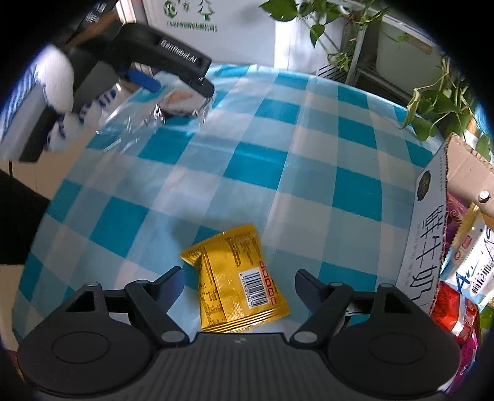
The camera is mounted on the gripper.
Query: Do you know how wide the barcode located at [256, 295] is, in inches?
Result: 0.6 inches
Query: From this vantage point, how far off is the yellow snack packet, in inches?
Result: 6.4 inches
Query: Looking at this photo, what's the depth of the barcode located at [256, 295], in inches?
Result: 6.4 inches
